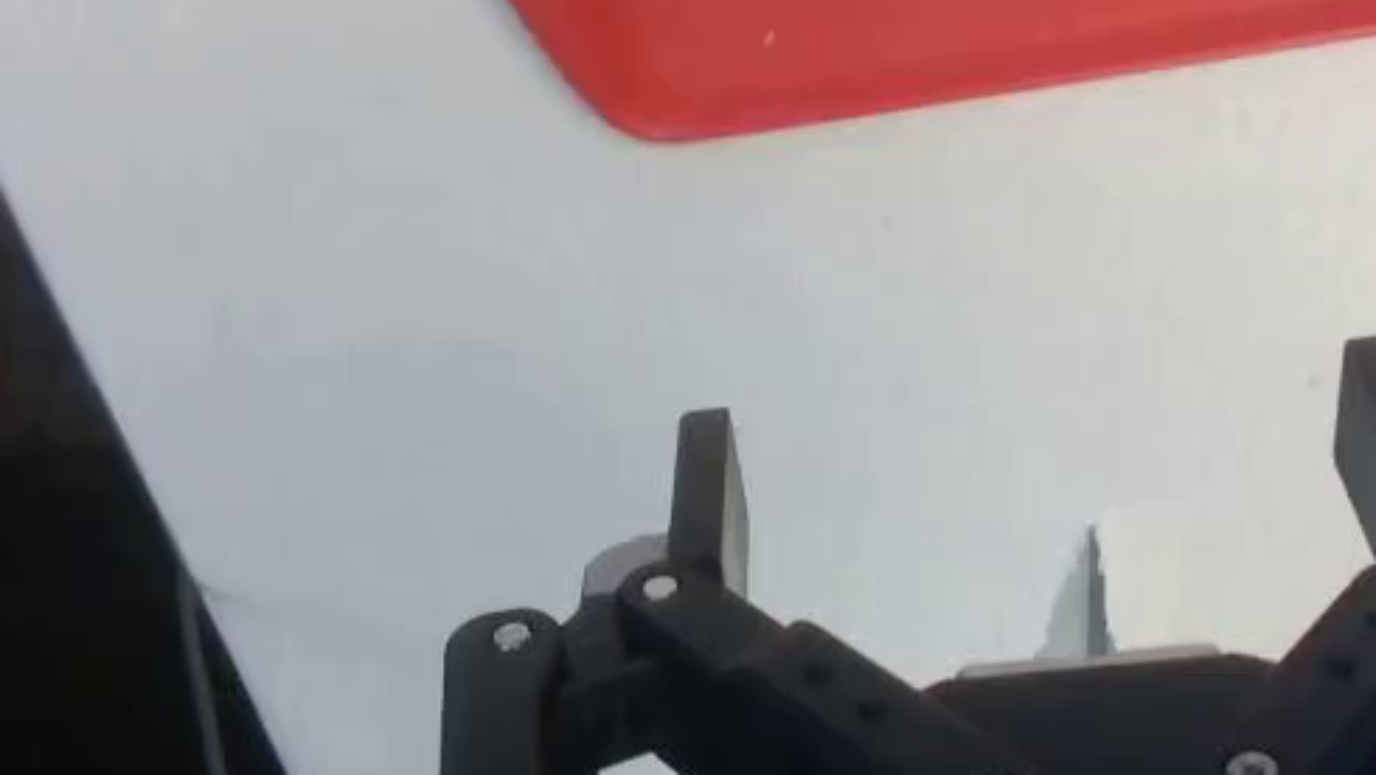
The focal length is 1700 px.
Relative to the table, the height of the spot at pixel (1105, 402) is 0.0 centimetres.
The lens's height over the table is 51.8 centimetres.
